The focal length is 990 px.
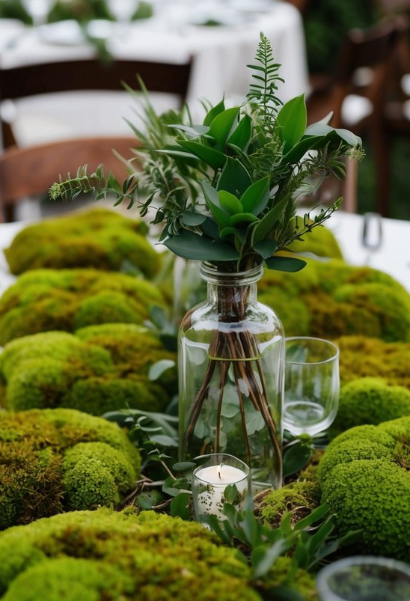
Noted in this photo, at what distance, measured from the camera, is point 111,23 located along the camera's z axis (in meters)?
3.47

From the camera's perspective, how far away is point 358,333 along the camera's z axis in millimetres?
1289

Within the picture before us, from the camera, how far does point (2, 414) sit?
1047mm

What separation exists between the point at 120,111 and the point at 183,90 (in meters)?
0.77

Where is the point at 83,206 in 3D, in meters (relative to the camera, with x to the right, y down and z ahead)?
(-0.44, -0.34, 3.53)

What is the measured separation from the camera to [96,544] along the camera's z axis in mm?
744

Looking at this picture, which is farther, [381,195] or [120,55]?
[381,195]

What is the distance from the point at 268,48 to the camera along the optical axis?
0.89 meters

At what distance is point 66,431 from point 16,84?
177 cm

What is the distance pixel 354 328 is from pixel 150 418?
0.34 metres

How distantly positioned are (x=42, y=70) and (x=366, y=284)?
1.53m

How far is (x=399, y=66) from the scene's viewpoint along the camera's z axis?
446 centimetres

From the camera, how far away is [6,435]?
97 cm

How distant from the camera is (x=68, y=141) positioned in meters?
2.11

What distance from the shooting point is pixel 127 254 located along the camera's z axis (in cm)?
149

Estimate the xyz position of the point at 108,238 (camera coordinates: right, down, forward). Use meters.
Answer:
(-0.15, -0.09, 1.50)

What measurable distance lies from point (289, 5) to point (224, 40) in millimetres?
960

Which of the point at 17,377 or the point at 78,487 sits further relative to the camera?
the point at 17,377

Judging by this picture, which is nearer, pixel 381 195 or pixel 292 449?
pixel 292 449

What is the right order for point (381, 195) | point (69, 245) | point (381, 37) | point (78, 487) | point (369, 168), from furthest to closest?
point (369, 168), point (381, 195), point (381, 37), point (69, 245), point (78, 487)

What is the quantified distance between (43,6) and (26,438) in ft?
9.55

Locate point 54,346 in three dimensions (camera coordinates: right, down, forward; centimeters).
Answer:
(-18, 5, 117)

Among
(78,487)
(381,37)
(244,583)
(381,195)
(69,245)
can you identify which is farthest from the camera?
(381,195)
